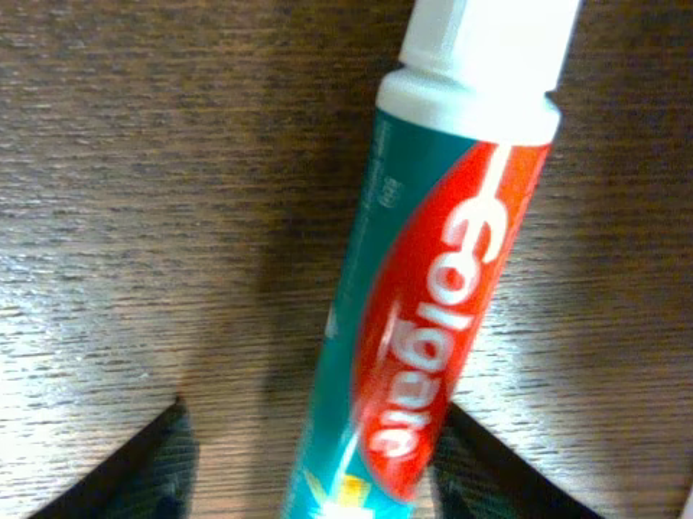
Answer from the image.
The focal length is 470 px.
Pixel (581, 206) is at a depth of 82 mm.
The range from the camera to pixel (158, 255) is 78 mm.
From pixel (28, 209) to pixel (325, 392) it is 56 mm.
